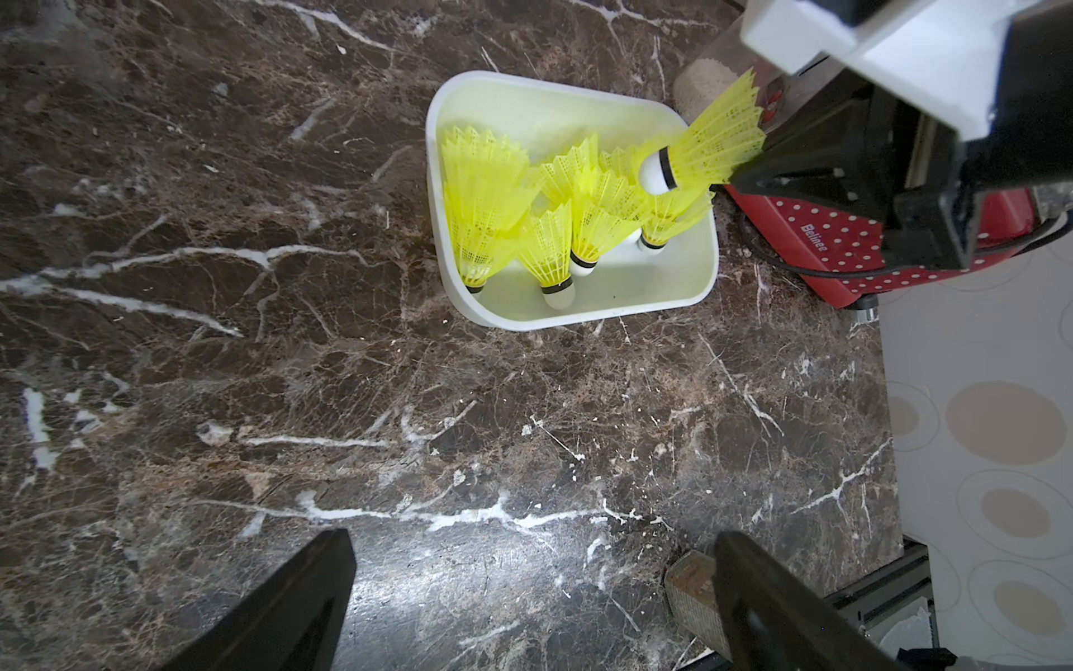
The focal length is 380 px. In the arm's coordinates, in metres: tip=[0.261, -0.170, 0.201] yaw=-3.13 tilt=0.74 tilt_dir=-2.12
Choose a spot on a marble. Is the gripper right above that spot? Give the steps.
Marble: at (255, 387)
Going straight down, the gripper lands at: (412, 448)
Offset right in the image ≈ -0.096 m
Offset up in the image ≈ 0.039 m
Image right, in the arm's axes = (cos(yaw), sin(yaw)) = (cos(-3.13), sin(-3.13)) = (-1.000, -0.012)
Image up, in the arm's axes = (-sin(yaw), cos(yaw)) = (0.012, -1.000)
Move = offset right · image right + offset up · image up = -0.096 · (-1.000, -0.012) + 0.039 · (0.012, -1.000) = (0.096, -0.038) m
New position = tip + move = (0.261, -0.170) + (0.096, -0.038) = (0.357, -0.208) m
Length of the move = √(0.096² + (-0.038)²) = 0.103 m
Lined up (within 0.02 m)? 0.103 ≥ 0.02, so no
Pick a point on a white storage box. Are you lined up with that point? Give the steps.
White storage box: at (545, 115)
Going straight down, the gripper lands at: (412, 448)
Offset right in the image ≈ 0.082 m
Offset up in the image ≈ 0.234 m
Image right, in the arm's axes = (cos(yaw), sin(yaw)) = (cos(-3.13), sin(-3.13)) = (-1.000, -0.012)
Image up, in the arm's axes = (-sin(yaw), cos(yaw)) = (0.012, -1.000)
Move = offset right · image right + offset up · image up = 0.082 · (-1.000, -0.012) + 0.234 · (0.012, -1.000) = (-0.079, -0.235) m
New position = tip + move = (0.261, -0.170) + (-0.079, -0.235) = (0.182, -0.405) m
Length of the move = √((-0.079)² + (-0.235)²) = 0.248 m
Lined up (within 0.02 m)? 0.248 ≥ 0.02, so no
